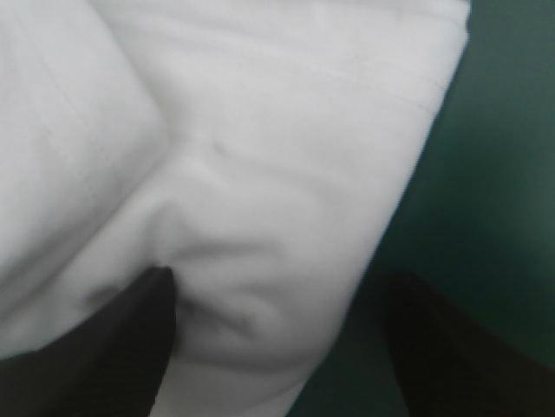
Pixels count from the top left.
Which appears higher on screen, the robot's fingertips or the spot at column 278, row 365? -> the robot's fingertips
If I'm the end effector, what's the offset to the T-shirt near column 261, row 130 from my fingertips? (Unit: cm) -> left by 0.6, up by 4.5, forward by 1.8
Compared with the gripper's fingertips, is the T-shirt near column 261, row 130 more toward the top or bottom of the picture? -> top
